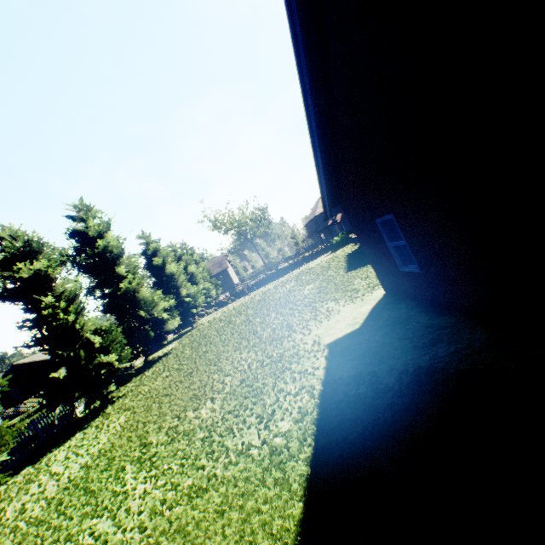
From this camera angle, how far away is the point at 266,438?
4.85 m

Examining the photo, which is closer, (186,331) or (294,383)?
(294,383)

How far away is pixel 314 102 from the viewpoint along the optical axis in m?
6.43

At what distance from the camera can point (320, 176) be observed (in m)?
8.35

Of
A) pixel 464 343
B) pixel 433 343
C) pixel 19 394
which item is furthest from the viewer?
pixel 19 394

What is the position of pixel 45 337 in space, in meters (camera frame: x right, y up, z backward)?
(-11.04, -3.17, -13.26)

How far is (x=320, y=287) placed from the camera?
15789 millimetres

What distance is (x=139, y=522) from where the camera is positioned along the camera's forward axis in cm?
438

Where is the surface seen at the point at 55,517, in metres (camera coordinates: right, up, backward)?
(-4.73, -5.34, -5.95)

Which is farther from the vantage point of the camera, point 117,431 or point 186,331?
point 186,331

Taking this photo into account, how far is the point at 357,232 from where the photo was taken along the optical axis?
9336mm

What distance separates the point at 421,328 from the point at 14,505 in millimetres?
11834

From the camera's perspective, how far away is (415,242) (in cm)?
615

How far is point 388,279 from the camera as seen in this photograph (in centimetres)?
875

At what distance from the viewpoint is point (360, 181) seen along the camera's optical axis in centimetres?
723

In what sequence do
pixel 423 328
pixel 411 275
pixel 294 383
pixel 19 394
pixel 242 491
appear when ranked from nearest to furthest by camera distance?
1. pixel 242 491
2. pixel 423 328
3. pixel 294 383
4. pixel 411 275
5. pixel 19 394

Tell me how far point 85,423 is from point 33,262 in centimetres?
848

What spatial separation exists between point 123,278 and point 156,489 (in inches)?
751

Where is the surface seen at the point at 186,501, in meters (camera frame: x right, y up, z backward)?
(-1.36, -3.62, -4.30)

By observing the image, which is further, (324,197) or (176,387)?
(176,387)

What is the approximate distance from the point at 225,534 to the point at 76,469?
7.47 m

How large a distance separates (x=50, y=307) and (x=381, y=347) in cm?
1519

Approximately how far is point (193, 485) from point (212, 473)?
340mm
